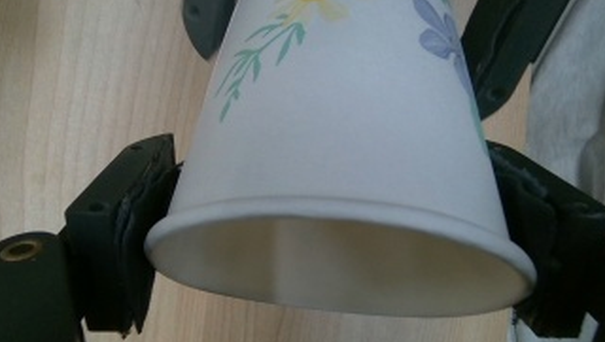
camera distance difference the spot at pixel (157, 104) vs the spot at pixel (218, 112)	10.9 cm
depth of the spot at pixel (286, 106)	6.3 cm
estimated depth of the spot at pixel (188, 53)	18.4 cm
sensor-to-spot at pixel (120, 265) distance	6.9 cm
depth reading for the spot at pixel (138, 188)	7.6 cm
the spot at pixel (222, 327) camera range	18.3 cm
